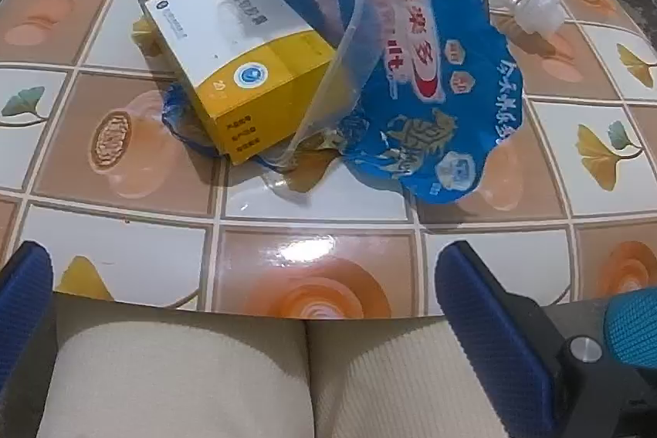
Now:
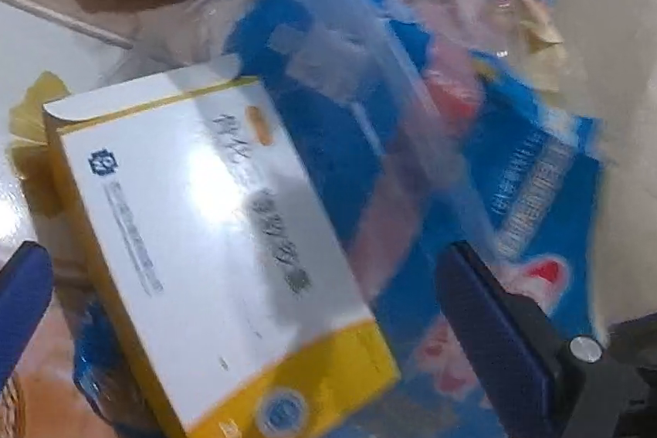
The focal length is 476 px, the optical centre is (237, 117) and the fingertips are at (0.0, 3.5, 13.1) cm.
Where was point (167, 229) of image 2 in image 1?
[190, 16]
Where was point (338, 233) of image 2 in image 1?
[291, 6]
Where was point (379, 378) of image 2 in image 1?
[321, 57]
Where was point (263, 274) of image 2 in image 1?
[239, 21]
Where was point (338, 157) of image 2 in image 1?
out of view
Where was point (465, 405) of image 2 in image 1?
[449, 102]
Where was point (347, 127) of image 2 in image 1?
out of view
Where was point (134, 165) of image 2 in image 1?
[176, 2]
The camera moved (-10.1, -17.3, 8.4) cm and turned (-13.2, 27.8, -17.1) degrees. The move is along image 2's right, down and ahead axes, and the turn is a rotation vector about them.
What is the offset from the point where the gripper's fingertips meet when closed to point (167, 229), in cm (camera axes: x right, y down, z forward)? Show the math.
Match in image 1: (190, 16)
Lens distortion: small
With the camera's turn undone = (190, 16) rotated by (13.2, -27.8, 17.1) degrees = (-28, -192)
Shift in y = -192 - 229 = -421 px
Pixels from centre = -192 - 117 = -309 px
Depth = (focal length * move down - pixels from centre * move ahead) / shift = (476 * (-17.3) - (-309) * 8.4) / (-421) = (-8234.8 - (-2595.6)) / (-421) = -5639.2 / (-421) = 13.4 cm
Right of the camera = (x - centre x) * depth / focal length = (167 - 237) * 13.4 / 476 = -2.0 cm
Down from the camera = (y - centre y) * depth / focal length = (229 - 117) * 13.4 / 476 = 3.2 cm
Offset = (right, down, depth) - fingertips = (-2.0, 3.2, 13.4) - (0.0, 3.5, 13.1) = (-2.0, -0.3, 0.3) cm
If I closed now, would that point be between the fingertips? yes
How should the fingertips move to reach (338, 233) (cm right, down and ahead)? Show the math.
Match in image 1: (291, 6)
Lens distortion: small
With the camera's turn undone = (291, 6) rotated by (13.2, -27.8, 17.1) degrees = (103, -141)
Shift in y = -141 - 233 = -374 px
Pixels from centre = -141 - 117 = -258 px
Depth = (focal length * move down - pixels from centre * move ahead) / shift = (476 * (-17.3) - (-258) * 8.4) / (-374) = (-8234.8 - (-2167.2)) / (-374) = -6067.6 / (-374) = 16.2 cm
Right of the camera ~ 3.6 cm
Down from the camera ~ 4.1 cm
Offset = (right, down, depth) - fingertips = (3.6, 4.1, 16.2) - (0.0, 3.5, 13.1) = (3.6, 0.6, 3.1) cm
If I closed now, would that point be between the fingertips? no
